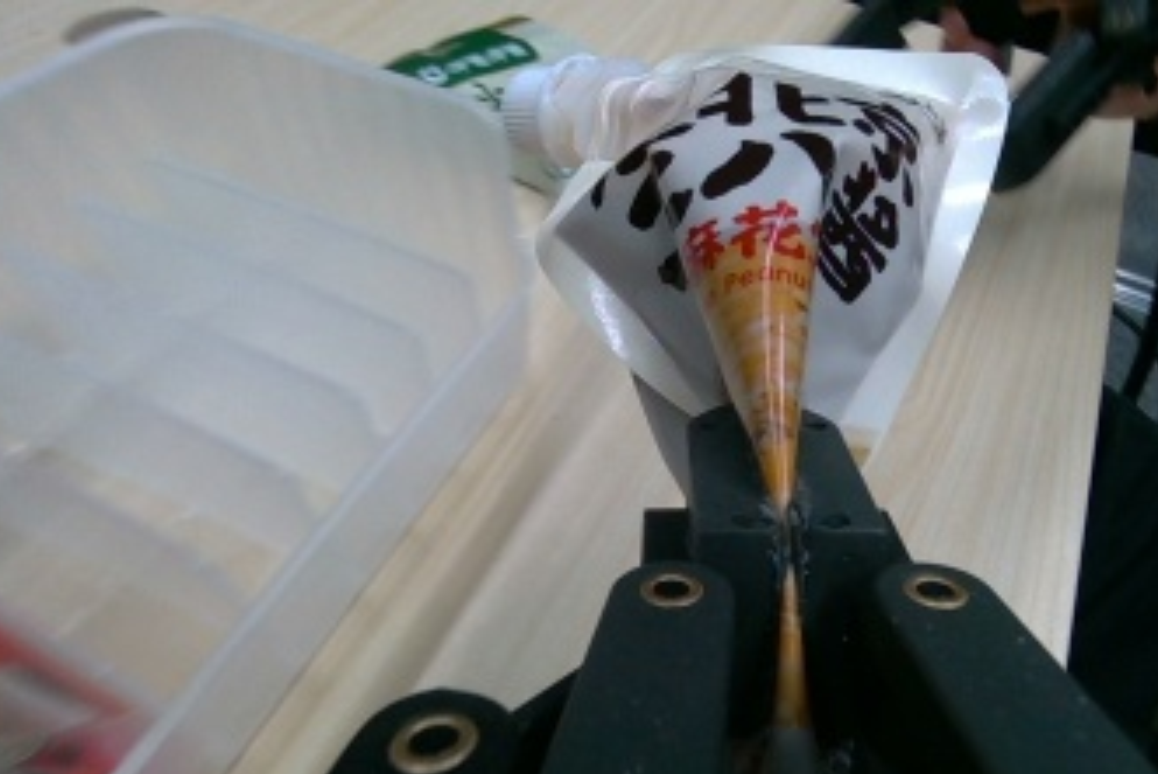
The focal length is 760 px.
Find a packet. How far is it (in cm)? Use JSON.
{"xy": [785, 166], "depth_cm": 10.8}
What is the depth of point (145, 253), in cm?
25.5
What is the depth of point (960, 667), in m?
0.06
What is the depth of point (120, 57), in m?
0.23
